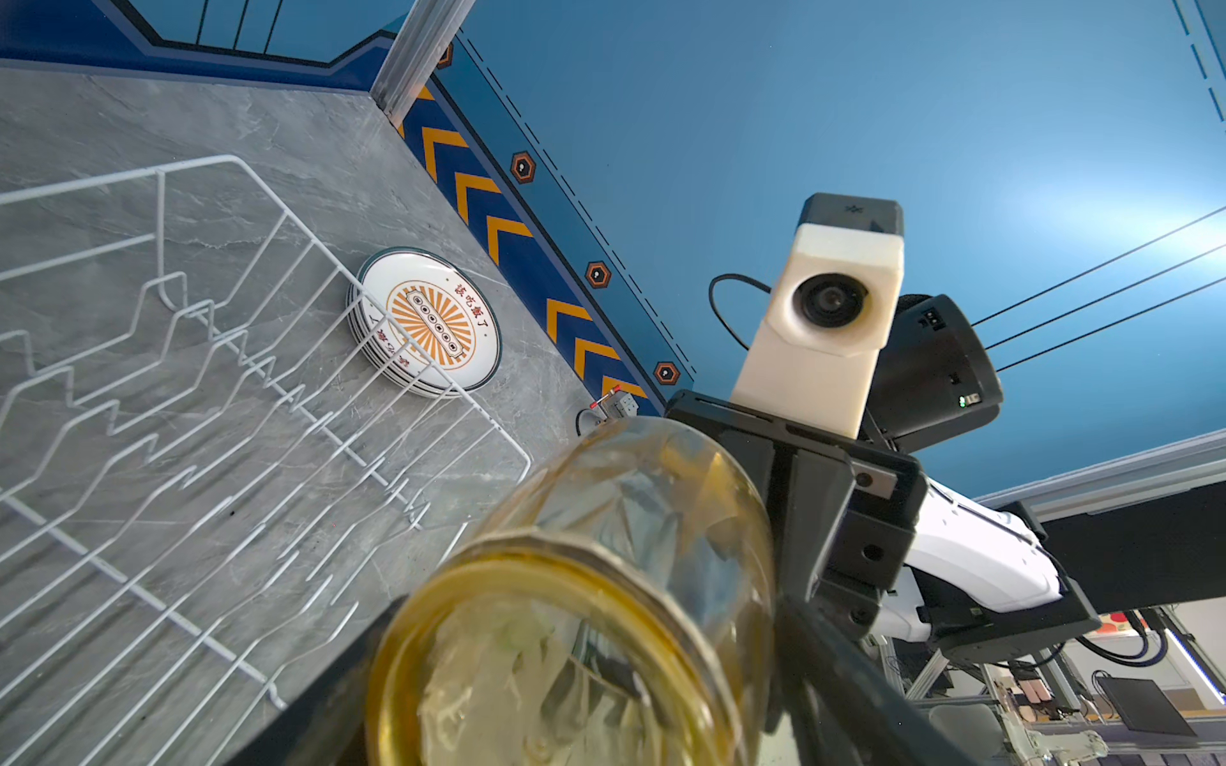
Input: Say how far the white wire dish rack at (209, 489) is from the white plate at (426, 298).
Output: About 27.0 centimetres
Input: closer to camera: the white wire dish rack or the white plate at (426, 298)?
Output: The white wire dish rack
